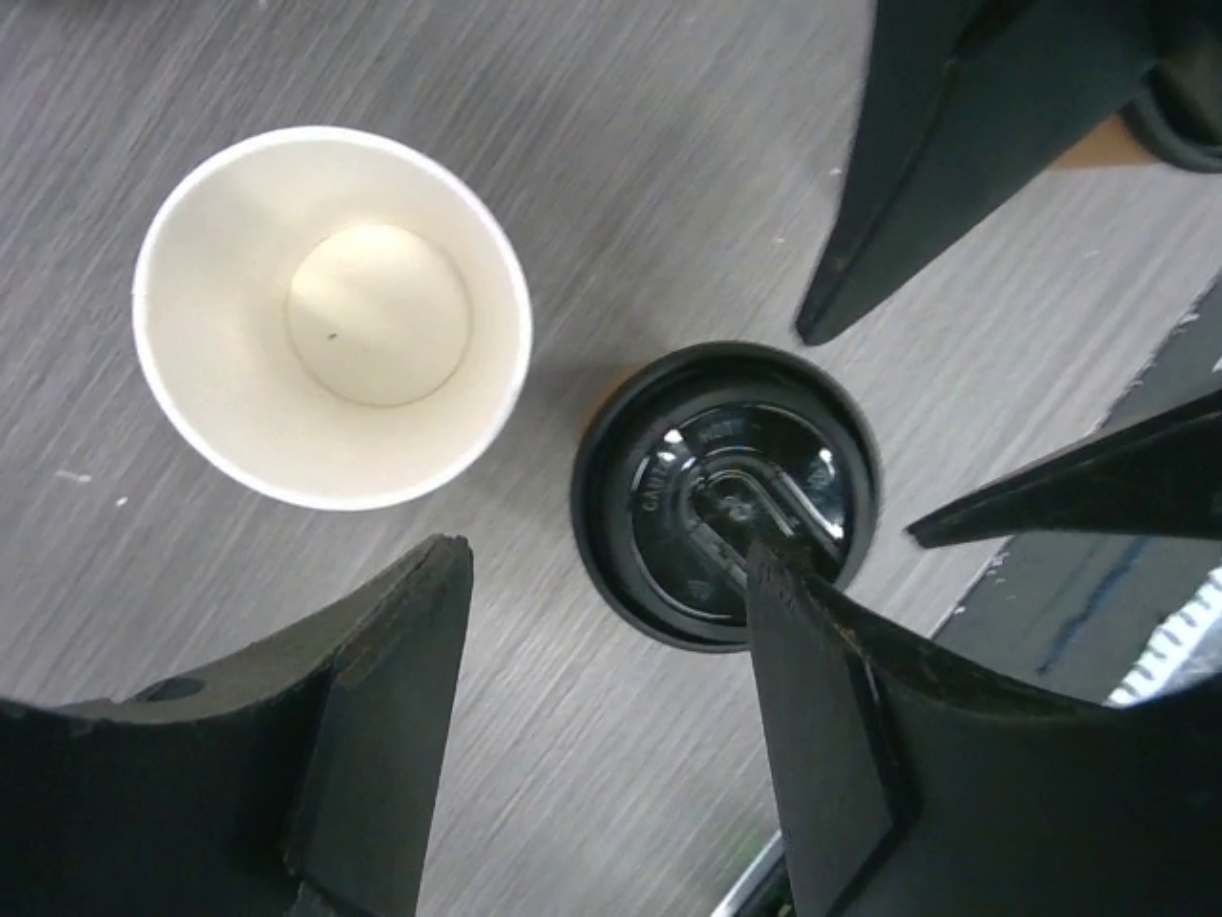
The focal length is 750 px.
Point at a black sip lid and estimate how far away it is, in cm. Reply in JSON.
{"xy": [728, 447], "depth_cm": 19.2}
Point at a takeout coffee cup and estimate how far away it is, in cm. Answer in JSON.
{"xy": [333, 300], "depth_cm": 24.8}
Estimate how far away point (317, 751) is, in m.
0.08
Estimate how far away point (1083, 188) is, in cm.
31.0
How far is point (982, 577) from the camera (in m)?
0.34
